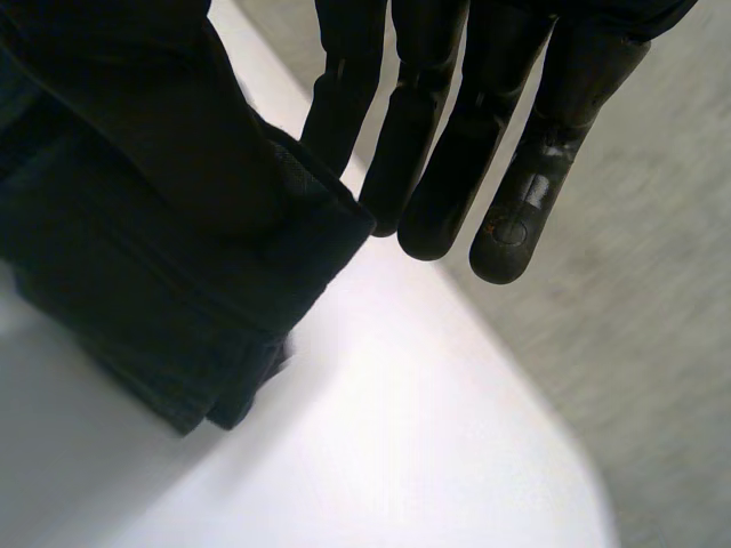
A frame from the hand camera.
In this image, which is closer: the surface at (593, 466) or the surface at (569, 520)? Tell me briefly. -> The surface at (569, 520), it seems.
Tell which is farther away: the surface at (233, 41) or the surface at (493, 452). Tell me briefly. -> The surface at (233, 41) sits farther back.
Tell me the distance from the viewpoint to the surface at (690, 298). Tell me briefly. -> Roughly 21.3 inches from the viewpoint.
What distance separates the surface at (584, 178) from the camera? Tell me briefly. -> Estimated at 21.8 inches.
Say the depth of the surface at (471, 219). Tell me briefly. -> Somewhere near 24.2 inches.
how far the surface at (493, 452) from the surface at (593, 466)
Tell me briefly. -> roughly 12.7 inches
Could you work out the distance between the surface at (233, 41) and the surface at (471, 219)? Tell me briefly. -> roughly 15.4 inches
Report the point-to-point distance between the surface at (690, 298) and the surface at (569, 520). Tell me briefly. -> Around 12.0 inches, point to point.
